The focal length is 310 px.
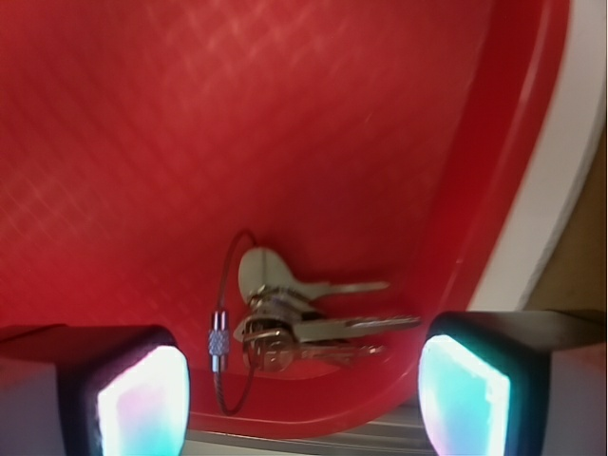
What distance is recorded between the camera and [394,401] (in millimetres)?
118

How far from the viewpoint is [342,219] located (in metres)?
0.113

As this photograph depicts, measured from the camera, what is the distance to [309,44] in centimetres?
9.2

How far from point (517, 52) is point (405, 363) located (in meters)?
0.109

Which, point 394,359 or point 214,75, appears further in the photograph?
point 394,359

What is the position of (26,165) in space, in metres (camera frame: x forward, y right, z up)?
(0.098, -0.088, 0.022)

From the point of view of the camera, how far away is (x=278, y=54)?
92mm

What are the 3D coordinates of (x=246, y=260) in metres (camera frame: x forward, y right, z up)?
(0.113, -0.015, -0.010)

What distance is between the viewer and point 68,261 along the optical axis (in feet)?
0.365

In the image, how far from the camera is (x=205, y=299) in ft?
0.398

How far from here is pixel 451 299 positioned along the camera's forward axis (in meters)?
0.103

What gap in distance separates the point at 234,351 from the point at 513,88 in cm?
13.5

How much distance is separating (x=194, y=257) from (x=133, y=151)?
0.042m

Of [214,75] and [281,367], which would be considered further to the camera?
[281,367]

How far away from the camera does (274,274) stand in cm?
11.4

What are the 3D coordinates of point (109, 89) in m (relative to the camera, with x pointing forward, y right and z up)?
(0.092, -0.055, 0.044)

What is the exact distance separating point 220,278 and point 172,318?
27mm

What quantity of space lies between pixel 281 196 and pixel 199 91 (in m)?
0.042

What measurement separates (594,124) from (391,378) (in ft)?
0.419

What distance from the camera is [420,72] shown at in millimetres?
97
